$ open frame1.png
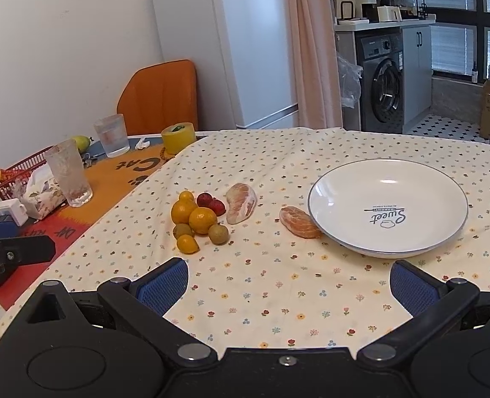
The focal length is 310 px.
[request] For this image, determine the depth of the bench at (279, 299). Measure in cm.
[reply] 31.7 cm
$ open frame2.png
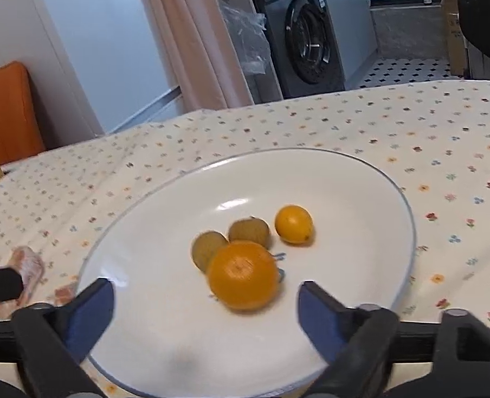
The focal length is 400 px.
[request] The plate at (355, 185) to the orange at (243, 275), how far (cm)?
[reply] 9.7 cm
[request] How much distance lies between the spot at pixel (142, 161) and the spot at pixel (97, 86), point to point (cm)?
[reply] 67.6 cm
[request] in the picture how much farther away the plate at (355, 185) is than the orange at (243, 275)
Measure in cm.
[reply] 4.0 cm
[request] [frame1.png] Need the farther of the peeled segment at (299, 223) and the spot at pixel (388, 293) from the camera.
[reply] the peeled segment at (299, 223)
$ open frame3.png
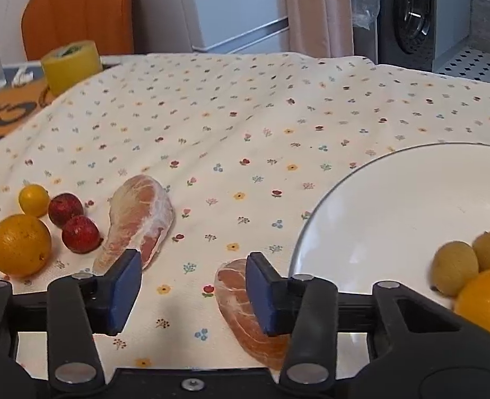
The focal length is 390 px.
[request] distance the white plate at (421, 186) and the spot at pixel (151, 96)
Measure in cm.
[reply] 30.4 cm
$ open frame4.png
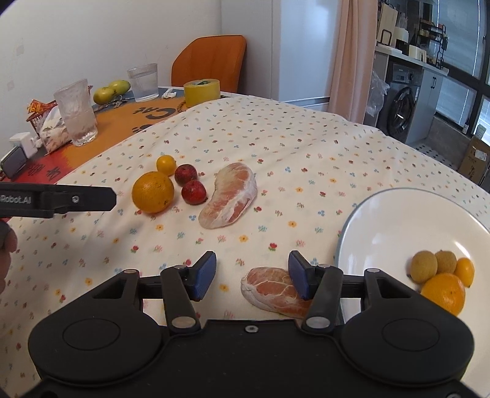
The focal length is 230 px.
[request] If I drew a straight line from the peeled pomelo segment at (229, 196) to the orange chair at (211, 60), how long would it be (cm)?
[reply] 103.6 cm
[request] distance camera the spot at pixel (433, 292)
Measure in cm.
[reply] 11.4 cm
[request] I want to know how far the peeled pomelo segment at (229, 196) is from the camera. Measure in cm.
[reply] 21.0 cm
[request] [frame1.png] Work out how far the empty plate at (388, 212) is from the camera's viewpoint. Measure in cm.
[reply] 38.6 cm
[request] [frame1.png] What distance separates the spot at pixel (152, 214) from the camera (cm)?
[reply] 50.6 cm
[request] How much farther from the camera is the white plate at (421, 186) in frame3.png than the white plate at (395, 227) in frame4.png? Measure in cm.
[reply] 4.2 cm
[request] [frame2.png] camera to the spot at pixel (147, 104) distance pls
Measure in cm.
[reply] 115.7 cm
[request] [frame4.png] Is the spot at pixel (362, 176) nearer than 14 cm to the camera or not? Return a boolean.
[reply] false
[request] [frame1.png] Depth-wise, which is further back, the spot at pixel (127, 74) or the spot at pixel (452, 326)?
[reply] the spot at pixel (127, 74)
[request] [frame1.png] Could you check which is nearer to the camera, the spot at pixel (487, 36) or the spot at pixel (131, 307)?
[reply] the spot at pixel (131, 307)
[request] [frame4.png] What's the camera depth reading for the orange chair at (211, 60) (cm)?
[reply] 96.0 cm
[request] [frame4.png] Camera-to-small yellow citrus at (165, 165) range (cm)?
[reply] 25.2 cm
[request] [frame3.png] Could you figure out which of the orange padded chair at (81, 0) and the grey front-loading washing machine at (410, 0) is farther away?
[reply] the grey front-loading washing machine
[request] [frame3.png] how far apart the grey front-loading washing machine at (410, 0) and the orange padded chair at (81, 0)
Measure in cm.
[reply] 134.6 cm
